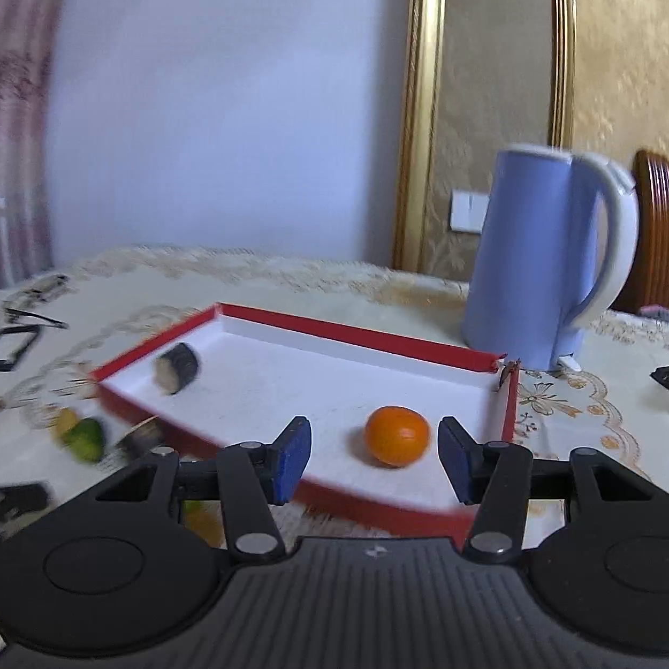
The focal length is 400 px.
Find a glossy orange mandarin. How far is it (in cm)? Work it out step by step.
Location: (395, 433)
Opposite edges: (367, 421), (425, 450)
Size in pixels = sqrt((425 - 367)**2 + (450 - 421)**2) = 65 px
Actual size ~ 4.3 cm
Depth = focal length * actual size / size in pixels = 400 * 4.3 / 65 = 26.5 cm
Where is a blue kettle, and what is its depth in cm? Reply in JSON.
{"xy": [535, 293], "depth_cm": 38.3}
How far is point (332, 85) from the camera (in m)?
0.891
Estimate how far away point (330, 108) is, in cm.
91.5
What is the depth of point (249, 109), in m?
0.920
